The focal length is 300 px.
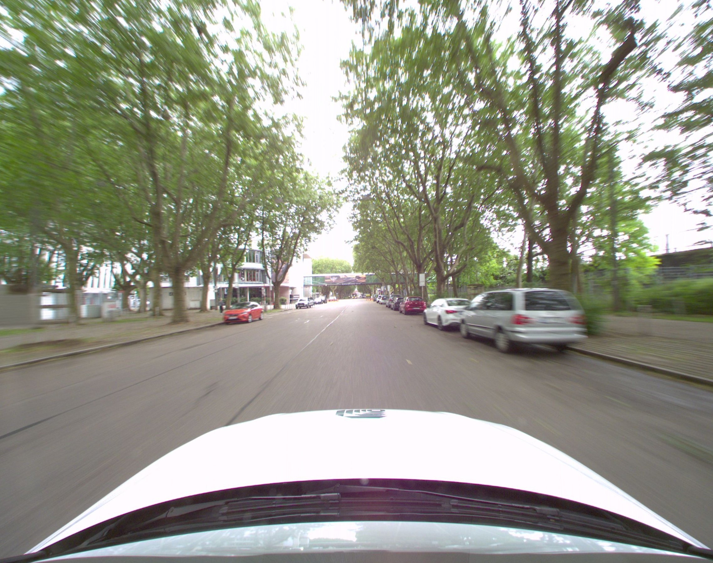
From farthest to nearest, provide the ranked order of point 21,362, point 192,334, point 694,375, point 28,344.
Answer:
point 192,334, point 28,344, point 21,362, point 694,375

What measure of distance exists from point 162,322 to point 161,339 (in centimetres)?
1016

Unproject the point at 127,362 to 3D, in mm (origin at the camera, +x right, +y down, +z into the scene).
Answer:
(-6110, 2127, 7992)

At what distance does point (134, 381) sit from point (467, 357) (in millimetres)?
7220

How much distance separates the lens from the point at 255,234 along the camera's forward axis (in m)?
52.0

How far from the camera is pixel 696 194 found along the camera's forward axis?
17398mm

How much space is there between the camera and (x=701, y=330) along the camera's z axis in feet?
31.0

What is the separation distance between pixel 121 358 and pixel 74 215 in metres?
7.21

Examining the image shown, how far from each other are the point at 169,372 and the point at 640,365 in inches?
388

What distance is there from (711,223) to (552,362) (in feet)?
52.4

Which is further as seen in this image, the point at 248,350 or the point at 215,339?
the point at 215,339

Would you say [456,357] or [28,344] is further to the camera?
[28,344]

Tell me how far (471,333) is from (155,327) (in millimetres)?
17435

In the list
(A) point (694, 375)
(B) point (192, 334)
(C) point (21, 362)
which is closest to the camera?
(A) point (694, 375)

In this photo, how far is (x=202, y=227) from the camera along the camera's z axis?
1865 centimetres

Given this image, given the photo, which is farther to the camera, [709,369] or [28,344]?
[28,344]

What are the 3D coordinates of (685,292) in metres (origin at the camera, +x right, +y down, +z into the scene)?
(15.46, 0.51, 14.26)

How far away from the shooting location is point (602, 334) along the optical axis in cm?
968

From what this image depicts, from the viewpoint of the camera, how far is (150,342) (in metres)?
12.2

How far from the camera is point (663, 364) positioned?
6006 millimetres

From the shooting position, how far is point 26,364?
8.26 metres

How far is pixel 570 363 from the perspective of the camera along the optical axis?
6.63m

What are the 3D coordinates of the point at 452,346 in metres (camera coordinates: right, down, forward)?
(2.84, 1.93, 8.94)
